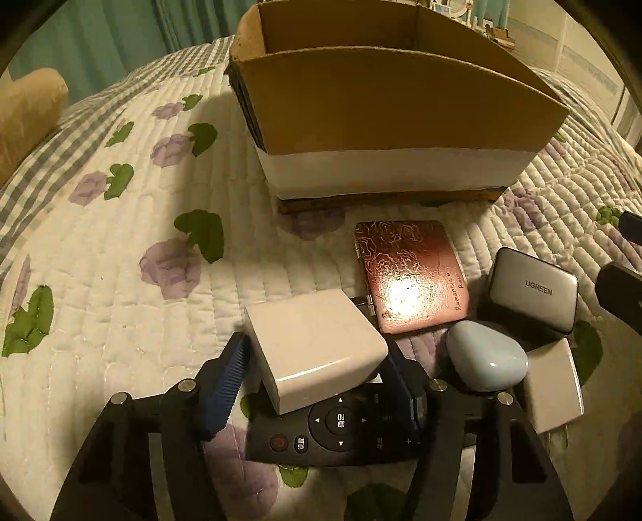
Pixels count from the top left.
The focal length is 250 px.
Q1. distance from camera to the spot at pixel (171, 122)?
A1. 19.2 centimetres or so.

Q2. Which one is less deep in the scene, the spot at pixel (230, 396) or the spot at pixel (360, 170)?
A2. It's the spot at pixel (230, 396).

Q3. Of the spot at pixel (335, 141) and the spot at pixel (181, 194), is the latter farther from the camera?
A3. Yes.

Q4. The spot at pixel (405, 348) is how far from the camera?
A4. About 12.4 centimetres from the camera.

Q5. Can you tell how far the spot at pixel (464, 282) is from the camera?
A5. 13.5 centimetres.

